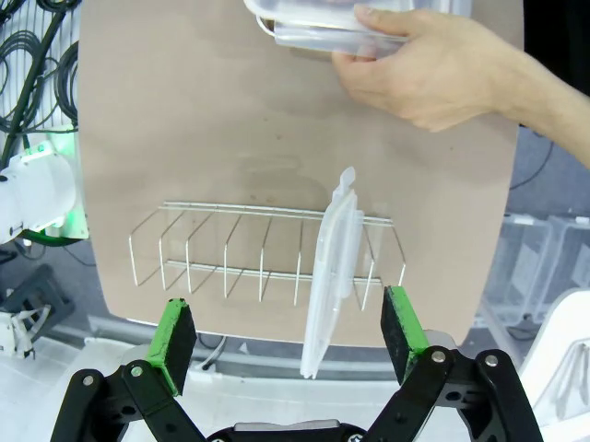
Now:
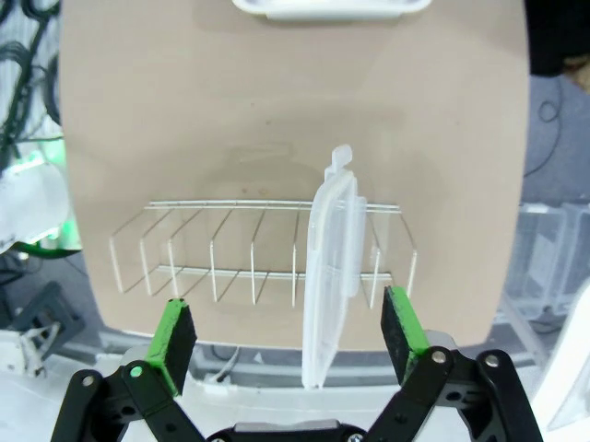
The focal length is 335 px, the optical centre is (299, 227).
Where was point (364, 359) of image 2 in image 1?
[347, 354]
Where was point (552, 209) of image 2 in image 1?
[539, 221]
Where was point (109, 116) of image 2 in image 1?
[127, 118]
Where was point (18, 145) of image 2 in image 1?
[28, 134]
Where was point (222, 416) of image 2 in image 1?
[207, 404]
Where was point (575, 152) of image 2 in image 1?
[565, 167]
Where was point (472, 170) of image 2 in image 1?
[460, 192]
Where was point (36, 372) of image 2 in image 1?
[25, 354]
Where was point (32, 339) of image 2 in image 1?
[23, 321]
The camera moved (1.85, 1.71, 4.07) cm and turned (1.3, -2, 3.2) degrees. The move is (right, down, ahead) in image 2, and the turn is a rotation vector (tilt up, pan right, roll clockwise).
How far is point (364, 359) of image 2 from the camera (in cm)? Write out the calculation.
In image 1: (347, 354)
Lens distortion: too large to triangulate
Depth by eye ≈ 152.6 cm
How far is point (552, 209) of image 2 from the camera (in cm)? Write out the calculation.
In image 1: (539, 221)
Lens distortion: too large to triangulate
Depth by eye ≈ 113.2 cm
